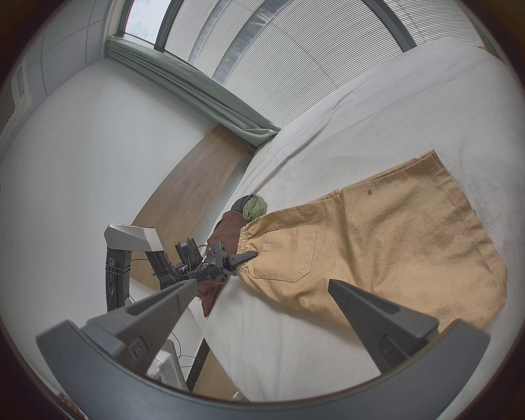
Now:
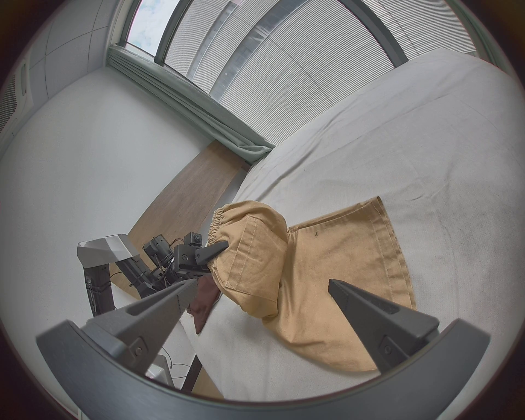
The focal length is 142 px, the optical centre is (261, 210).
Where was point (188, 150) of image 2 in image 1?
[192, 135]
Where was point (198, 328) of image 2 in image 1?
[206, 310]
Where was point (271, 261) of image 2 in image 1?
moved
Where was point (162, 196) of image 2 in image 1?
[167, 181]
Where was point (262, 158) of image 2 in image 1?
[268, 141]
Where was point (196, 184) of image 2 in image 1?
[201, 169]
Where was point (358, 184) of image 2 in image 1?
[372, 159]
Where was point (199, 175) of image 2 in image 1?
[204, 159]
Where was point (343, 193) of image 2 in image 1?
[356, 168]
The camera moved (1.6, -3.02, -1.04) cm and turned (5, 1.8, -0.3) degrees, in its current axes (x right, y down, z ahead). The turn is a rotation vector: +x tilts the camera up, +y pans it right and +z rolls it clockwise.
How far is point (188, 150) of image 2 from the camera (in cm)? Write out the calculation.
In image 1: (192, 135)
Lens distortion: too large to triangulate
Depth by eye ≈ 114.3 cm
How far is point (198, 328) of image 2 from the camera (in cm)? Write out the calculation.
In image 1: (206, 310)
Lens distortion: too large to triangulate
Depth by eye ≈ 39.2 cm
